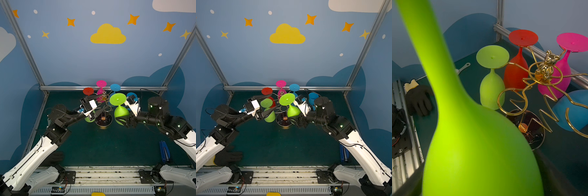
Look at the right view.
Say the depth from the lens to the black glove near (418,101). It's 543 millimeters away.
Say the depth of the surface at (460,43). It's 743 millimeters away.
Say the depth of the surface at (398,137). It's 469 millimeters away.
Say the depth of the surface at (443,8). It's 567 millimeters away.
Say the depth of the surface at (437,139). It's 63 millimeters away.
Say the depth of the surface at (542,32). It's 604 millimeters away.
